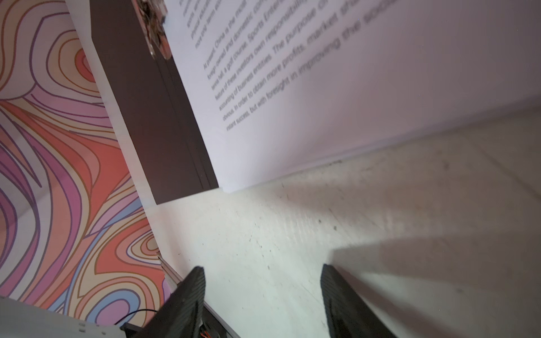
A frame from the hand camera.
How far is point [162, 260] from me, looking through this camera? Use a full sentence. From the lens, point [162, 260] is about 54.7cm away.
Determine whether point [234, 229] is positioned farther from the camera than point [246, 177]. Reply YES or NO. YES
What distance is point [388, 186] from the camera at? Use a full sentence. Point [388, 186] has a depth from the camera of 6.7cm.
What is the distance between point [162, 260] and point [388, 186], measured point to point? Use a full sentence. distance from point [162, 260] to point [388, 186] is roughly 63.0cm
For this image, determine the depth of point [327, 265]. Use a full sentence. The distance from the camera to point [327, 265] is 8.9cm.
